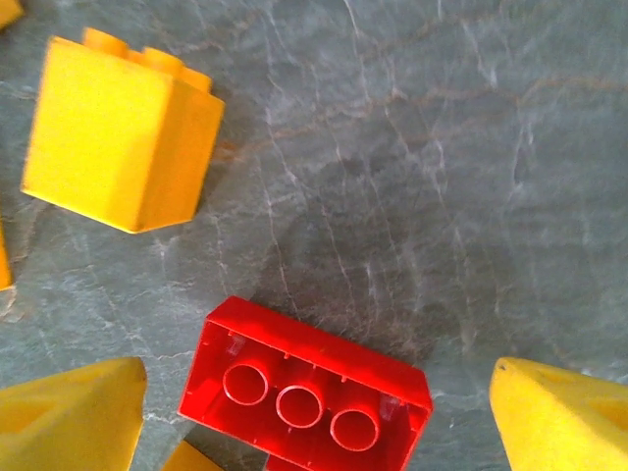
### Would the yellow brick at (122,137) be more than 20 cm from the camera in this shot? (yes/no)
No

### Which is closer to where the photo was taken from, the upside-down red brick at (304,392) or the spot at (267,454)?
I'd say the upside-down red brick at (304,392).

### Which lies at a shorter distance from the camera: the spot at (182,442) or the spot at (118,210)?
The spot at (118,210) is the nearer one.

### What is the depth value of the spot at (346,275)?
About 11.8 cm.

### Measure the spot at (182,442) to the yellow brick at (122,137), straight line.
They're about 10.7 cm apart.

### Checking: how far is the spot at (544,99) from my camera right now?
10.3 cm or so.

